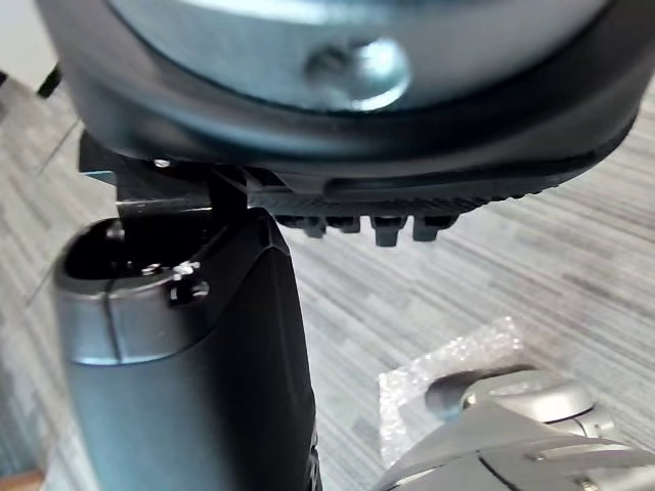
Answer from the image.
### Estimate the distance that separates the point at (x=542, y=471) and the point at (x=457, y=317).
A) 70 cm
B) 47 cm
B)

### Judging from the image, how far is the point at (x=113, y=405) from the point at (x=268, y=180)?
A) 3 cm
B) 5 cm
B)

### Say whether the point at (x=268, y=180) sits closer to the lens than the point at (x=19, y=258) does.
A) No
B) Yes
B)

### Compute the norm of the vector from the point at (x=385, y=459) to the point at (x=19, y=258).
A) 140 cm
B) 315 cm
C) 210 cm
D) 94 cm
A)

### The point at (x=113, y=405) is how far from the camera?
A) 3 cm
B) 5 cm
B)

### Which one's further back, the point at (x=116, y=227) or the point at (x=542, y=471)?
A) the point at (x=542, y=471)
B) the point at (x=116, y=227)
A)

